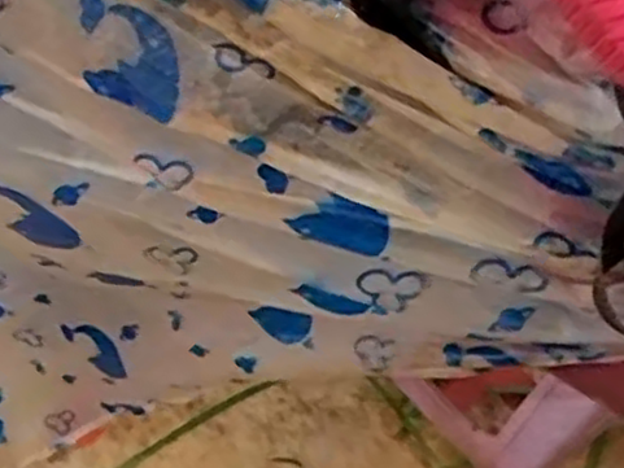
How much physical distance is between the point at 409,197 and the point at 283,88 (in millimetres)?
64

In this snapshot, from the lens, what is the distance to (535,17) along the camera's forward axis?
28.5 cm

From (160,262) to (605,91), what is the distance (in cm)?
22.4

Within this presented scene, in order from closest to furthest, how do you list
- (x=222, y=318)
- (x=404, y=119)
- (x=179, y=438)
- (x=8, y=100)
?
(x=404, y=119), (x=8, y=100), (x=222, y=318), (x=179, y=438)

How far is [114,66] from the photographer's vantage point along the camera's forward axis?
35.6cm

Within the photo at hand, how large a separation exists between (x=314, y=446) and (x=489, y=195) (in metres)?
0.462

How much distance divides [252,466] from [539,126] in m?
0.504

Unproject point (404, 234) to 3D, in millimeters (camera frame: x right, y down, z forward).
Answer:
(36, 0, 355)

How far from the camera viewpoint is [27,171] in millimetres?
402

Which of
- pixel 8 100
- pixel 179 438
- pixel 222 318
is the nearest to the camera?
pixel 8 100

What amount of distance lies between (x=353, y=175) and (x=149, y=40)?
9.7cm

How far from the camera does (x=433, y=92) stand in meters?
0.306

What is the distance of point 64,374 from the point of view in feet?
2.265

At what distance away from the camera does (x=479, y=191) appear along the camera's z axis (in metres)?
0.328

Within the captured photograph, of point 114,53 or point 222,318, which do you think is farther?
point 222,318

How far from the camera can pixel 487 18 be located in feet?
1.015

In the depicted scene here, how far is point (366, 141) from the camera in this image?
0.334 meters

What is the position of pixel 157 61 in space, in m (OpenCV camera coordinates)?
(-0.061, -0.068, 0.349)

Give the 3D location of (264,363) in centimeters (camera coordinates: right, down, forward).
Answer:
(-3.0, 8.0, 55.0)

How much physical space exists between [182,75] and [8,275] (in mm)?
317

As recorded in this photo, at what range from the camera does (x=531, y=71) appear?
301 millimetres

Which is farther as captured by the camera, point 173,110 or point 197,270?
point 197,270
